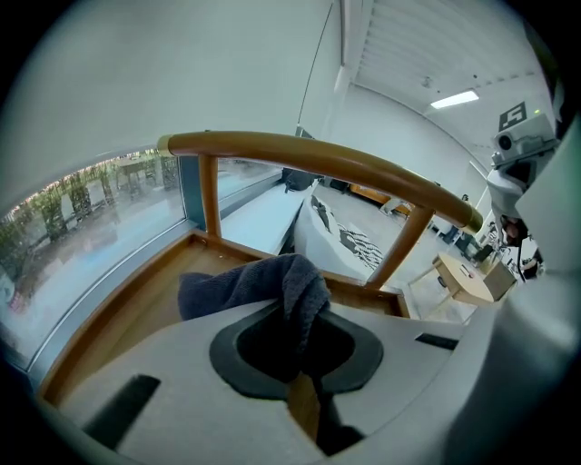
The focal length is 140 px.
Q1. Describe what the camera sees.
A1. A gripper holds a dark bluish-grey cloth over a wooden surface with a rounded wooden rail, next to a window in a bright white room.

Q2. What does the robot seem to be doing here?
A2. It seems to be handling a piece of fabric with its gripper.

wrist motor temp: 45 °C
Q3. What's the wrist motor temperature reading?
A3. 45 °C

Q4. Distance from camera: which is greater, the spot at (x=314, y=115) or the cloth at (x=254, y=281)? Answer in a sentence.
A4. Comparing the cloth at (x=254, y=281) and the spot at (x=314, y=115), the more distant object is the spot at (x=314, y=115).

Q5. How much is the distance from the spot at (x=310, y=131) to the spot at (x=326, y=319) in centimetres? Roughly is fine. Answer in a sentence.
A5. The spot at (x=326, y=319) lies at a distance from the spot at (x=310, y=131) of about 184 centimetres.

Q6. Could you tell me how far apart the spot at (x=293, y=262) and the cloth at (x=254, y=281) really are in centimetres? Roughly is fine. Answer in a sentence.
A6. The actual distance between the spot at (x=293, y=262) and the cloth at (x=254, y=281) is close to 4 centimetres.

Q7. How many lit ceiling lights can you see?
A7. Just one.

